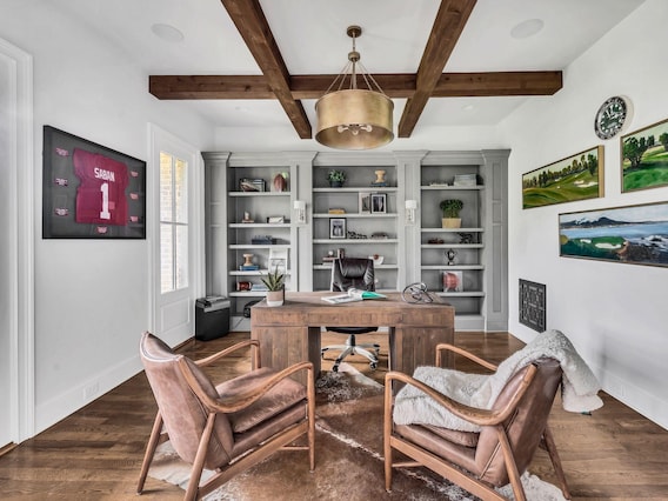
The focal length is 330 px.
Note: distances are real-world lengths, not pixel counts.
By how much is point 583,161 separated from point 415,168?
2044 millimetres

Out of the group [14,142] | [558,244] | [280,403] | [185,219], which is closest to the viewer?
[280,403]

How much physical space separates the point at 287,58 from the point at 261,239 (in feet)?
8.20

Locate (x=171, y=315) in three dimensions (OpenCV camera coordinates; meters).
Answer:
(-1.84, 0.74, 3.89)

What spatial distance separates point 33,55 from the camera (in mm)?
2258

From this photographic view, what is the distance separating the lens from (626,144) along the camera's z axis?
2.42 meters

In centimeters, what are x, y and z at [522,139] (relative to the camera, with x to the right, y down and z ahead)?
(233, -137, 402)

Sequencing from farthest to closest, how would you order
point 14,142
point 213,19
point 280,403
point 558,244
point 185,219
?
point 185,219 → point 558,244 → point 213,19 → point 14,142 → point 280,403

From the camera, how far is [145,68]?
3306mm

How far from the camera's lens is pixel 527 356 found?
4.61 feet

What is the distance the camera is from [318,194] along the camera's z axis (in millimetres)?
4976

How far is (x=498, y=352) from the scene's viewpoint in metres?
3.67

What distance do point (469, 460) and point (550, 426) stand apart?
125 cm

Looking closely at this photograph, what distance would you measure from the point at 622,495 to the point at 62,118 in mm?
4102

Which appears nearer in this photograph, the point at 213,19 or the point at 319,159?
the point at 213,19

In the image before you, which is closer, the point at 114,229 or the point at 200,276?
the point at 114,229

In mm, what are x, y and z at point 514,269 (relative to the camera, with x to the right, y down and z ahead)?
(2369, 254, 4274)

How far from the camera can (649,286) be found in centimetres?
225

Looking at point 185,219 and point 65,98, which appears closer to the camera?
point 65,98

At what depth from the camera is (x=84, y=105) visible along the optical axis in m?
2.66

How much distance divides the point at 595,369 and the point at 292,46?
378cm

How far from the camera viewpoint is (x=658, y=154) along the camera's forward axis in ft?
7.11

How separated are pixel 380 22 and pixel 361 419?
2.90 metres
